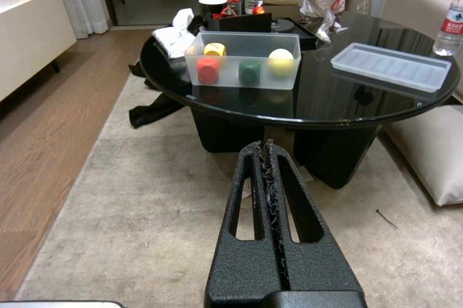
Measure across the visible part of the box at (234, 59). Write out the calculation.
Physical span ≈ 24.9 cm
Opposite edges: (185, 57), (299, 62)
Span in pixels = √((299 − 185)² + (62 − 57)²) = 114 px
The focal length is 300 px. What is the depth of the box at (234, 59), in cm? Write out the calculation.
Distance = focal length × physical span / span in pixels = 300 × 24.9 / 114 = 65.5 cm
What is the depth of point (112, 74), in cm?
173.8
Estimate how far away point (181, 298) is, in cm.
72.9
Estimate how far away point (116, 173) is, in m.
1.082
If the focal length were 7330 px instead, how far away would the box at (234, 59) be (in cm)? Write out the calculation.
Distance = focal length × physical span / span in pixels = 7330 × 24.9 / 114 = 1601.0 cm
